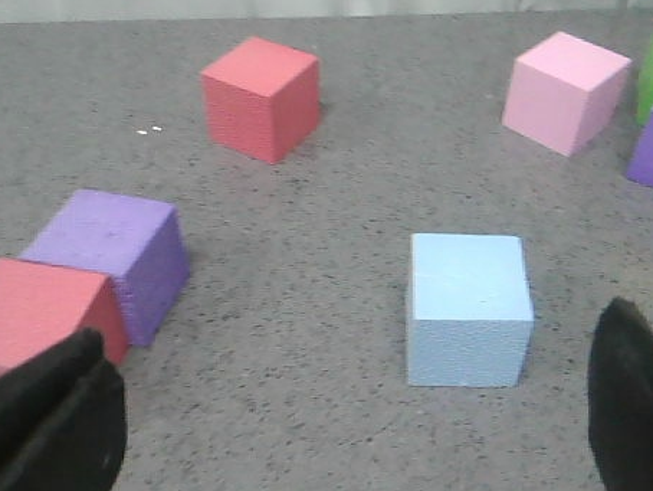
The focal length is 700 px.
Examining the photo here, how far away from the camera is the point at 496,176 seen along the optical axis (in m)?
0.511

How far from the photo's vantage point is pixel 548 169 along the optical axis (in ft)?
1.690

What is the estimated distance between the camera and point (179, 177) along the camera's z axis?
52.2 cm

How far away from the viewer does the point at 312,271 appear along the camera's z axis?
0.452m

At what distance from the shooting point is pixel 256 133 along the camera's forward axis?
51.6 centimetres

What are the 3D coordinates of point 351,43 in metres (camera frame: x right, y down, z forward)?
(0.024, -0.188, 0.654)

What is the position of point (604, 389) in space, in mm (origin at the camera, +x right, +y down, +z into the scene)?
(40, 21, 101)

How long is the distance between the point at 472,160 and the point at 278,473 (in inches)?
10.97

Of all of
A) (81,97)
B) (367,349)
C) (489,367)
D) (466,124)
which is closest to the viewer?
(489,367)

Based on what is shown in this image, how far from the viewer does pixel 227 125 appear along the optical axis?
530 mm

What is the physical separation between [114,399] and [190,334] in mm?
326

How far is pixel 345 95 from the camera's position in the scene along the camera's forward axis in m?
0.594

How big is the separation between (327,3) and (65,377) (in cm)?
65.1

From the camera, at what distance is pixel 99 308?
0.370 metres

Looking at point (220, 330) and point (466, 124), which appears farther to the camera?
point (466, 124)

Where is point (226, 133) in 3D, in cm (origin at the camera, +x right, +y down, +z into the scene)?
(-7.5, -8.5, 53.6)

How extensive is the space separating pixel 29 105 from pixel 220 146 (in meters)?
0.170

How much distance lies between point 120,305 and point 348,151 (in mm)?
221

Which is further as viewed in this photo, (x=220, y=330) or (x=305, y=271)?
(x=305, y=271)

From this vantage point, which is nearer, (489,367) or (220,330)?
(489,367)

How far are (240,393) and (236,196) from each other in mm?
164

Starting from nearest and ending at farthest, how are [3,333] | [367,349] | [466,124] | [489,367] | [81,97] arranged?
[3,333] < [489,367] < [367,349] < [466,124] < [81,97]

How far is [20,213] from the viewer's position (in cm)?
50.0
